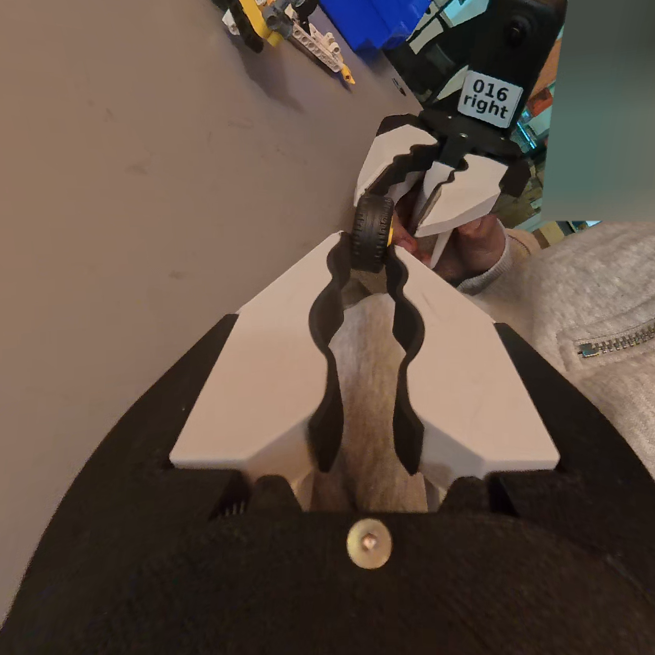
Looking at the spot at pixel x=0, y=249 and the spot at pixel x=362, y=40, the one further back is the spot at pixel x=362, y=40.
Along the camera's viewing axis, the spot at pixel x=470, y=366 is 0.080m out.
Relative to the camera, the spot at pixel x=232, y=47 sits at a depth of 0.228m.
